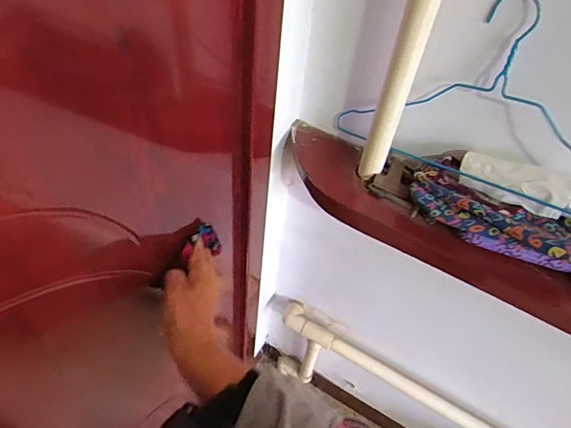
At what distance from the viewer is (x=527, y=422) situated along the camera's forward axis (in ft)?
3.070

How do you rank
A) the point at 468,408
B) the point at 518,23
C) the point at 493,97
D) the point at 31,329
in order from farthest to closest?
the point at 31,329, the point at 468,408, the point at 493,97, the point at 518,23

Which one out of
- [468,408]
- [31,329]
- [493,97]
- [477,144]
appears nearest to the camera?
[493,97]

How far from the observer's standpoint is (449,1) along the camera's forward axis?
51.2cm

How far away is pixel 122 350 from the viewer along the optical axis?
1.285 meters

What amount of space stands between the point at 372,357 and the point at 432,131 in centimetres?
62.8

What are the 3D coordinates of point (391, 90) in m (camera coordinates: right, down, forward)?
(0.125, -0.146, 0.524)

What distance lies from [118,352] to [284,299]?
0.546 meters

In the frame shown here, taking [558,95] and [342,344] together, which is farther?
[342,344]

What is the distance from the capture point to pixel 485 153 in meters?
0.612

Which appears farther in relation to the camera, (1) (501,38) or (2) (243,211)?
(2) (243,211)

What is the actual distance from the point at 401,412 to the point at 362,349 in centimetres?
31.6

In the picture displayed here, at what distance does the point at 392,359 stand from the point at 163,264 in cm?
74.6

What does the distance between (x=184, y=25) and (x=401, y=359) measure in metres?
0.851

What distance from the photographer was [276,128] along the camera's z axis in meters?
0.724

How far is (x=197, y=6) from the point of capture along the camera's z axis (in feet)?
1.917

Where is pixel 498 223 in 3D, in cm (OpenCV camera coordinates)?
(25.7, 1.1, 53.6)

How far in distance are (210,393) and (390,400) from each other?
3.108ft

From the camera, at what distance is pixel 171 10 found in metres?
0.608

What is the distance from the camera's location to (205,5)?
57.7cm

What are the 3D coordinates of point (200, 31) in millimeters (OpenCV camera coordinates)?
(-119, -254, 607)

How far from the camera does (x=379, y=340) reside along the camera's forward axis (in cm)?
103.4

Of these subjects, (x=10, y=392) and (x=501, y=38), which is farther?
(x=10, y=392)
